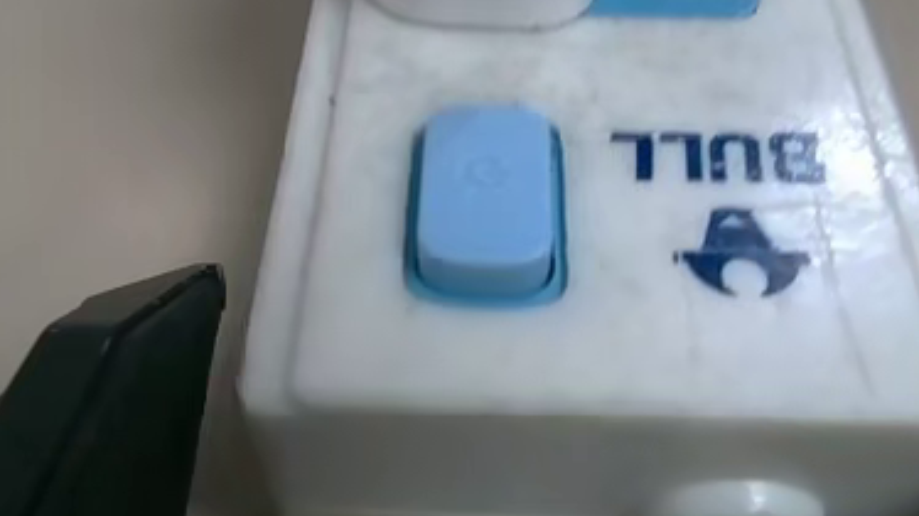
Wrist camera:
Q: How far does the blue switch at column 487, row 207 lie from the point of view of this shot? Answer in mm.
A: 79 mm
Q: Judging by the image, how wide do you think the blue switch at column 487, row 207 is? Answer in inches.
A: 0.5 in
